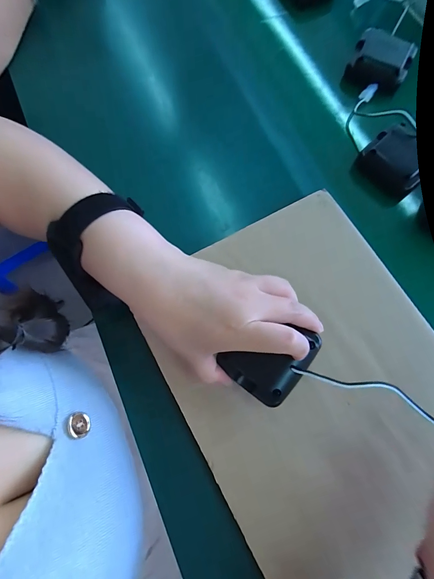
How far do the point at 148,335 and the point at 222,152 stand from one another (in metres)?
0.545

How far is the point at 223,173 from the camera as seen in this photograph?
730 mm

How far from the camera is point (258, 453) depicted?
28.7 cm

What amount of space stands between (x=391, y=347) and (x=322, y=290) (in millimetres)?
85

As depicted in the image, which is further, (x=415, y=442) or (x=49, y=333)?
(x=415, y=442)

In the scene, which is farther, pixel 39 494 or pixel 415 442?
pixel 415 442

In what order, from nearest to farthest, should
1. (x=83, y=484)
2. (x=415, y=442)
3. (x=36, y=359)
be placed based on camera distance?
(x=83, y=484) < (x=36, y=359) < (x=415, y=442)

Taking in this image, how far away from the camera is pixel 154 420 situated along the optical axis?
28.4 cm

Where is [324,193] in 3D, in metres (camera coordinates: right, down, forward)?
(0.118, -0.104, 0.336)

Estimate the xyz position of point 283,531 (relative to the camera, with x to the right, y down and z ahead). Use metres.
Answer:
(0.058, 0.212, 0.269)

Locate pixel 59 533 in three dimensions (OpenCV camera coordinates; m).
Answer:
(-0.093, 0.143, 0.181)

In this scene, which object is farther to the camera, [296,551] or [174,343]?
[296,551]

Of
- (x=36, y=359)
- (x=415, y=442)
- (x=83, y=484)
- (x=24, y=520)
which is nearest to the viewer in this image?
(x=24, y=520)

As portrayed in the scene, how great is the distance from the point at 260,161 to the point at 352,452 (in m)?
0.613

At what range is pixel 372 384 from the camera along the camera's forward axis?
21.7 cm

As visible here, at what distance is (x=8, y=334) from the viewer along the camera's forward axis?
0.653 feet

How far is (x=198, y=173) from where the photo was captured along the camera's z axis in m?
0.729

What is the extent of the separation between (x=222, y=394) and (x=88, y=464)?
11.6cm

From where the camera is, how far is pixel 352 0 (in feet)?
1.487

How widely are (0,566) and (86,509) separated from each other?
47mm

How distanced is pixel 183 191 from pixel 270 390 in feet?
2.077

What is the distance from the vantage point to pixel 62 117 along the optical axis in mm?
575

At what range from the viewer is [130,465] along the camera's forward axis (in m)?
0.273
